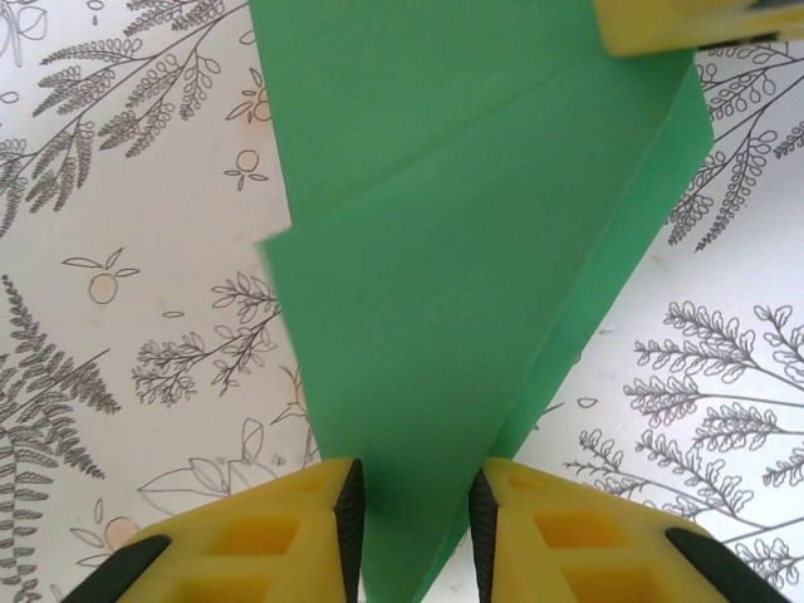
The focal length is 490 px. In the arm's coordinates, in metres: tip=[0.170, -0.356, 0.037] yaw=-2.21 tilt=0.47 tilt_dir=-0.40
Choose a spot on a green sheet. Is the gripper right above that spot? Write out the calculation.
Green sheet: at (465, 141)
Where the gripper would land: (422, 460)
Offset right in the image ≈ 0.011 m
Offset up in the image ≈ 0.069 m
Image right, in the arm's axes = (cos(yaw), sin(yaw)) = (cos(-2.21), sin(-2.21)) = (-0.597, -0.803)
Image up, in the arm's axes = (-sin(yaw), cos(yaw)) = (0.803, -0.597)
Move = offset right * image right + offset up * image up = 0.011 * (-0.597, -0.803) + 0.069 * (0.803, -0.597) = (0.049, -0.050) m
New position = tip + move = (0.170, -0.356) + (0.049, -0.050) = (0.219, -0.406) m
Distance to move = sqrt(0.049^2 + (-0.050)^2) = 0.070 m
Lined up (within 0.02 m)? 0.070 >= 0.02, so no
